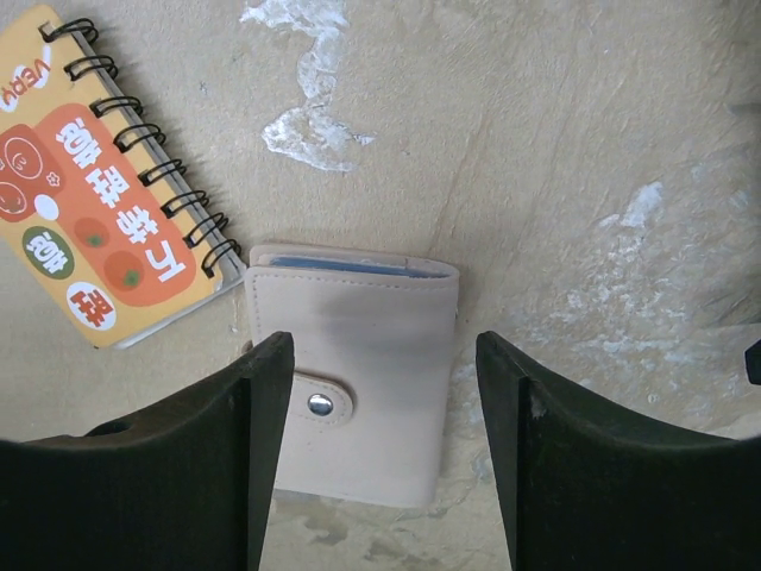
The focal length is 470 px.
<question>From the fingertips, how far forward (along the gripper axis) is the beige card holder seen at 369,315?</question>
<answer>0.016 m</answer>
